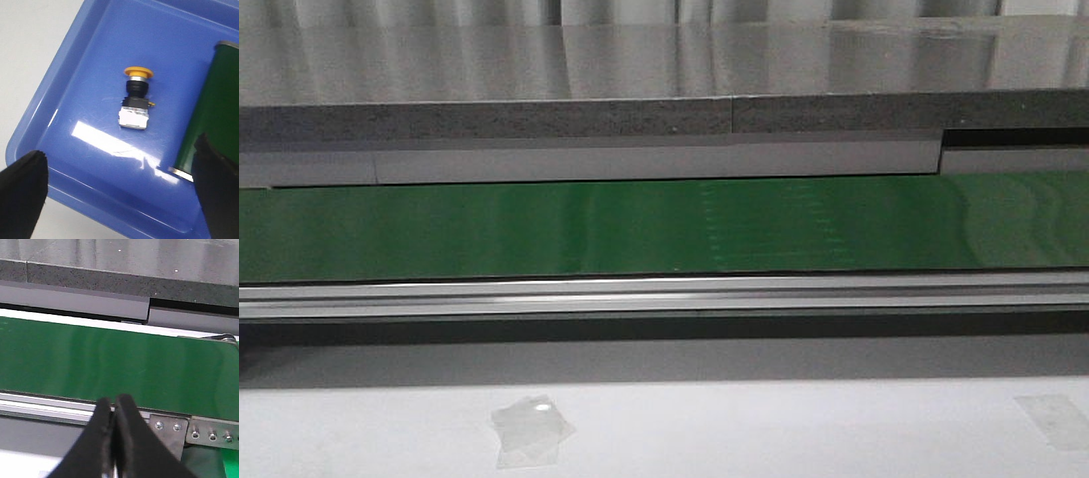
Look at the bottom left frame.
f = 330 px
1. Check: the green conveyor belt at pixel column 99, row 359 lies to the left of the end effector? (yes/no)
yes
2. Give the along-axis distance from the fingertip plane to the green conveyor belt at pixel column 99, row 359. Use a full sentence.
The approach depth from the fingertips to the green conveyor belt at pixel column 99, row 359 is about 8.9 in.
